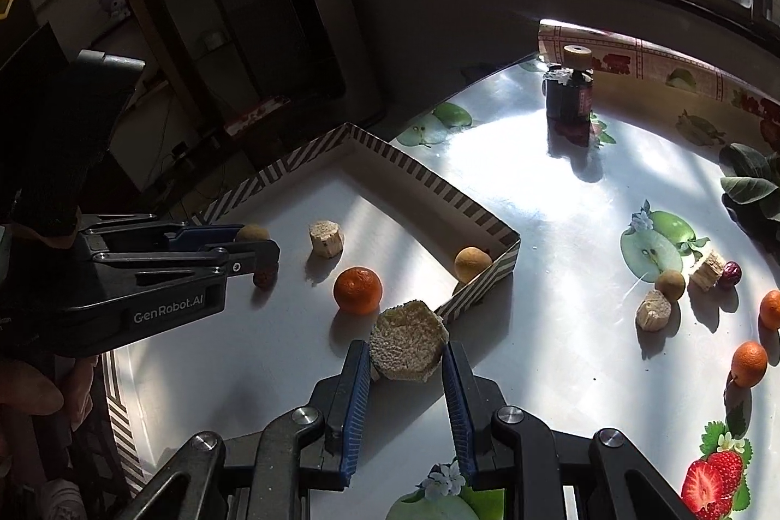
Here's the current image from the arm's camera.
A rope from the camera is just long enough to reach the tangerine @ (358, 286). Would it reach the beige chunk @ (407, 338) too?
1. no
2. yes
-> 2
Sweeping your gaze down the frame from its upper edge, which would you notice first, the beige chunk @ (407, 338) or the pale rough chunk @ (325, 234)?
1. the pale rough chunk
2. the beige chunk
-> 1
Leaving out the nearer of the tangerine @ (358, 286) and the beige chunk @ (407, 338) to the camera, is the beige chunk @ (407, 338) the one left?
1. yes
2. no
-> 2
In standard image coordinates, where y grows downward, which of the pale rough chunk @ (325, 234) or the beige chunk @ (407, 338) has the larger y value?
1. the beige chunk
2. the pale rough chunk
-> 1
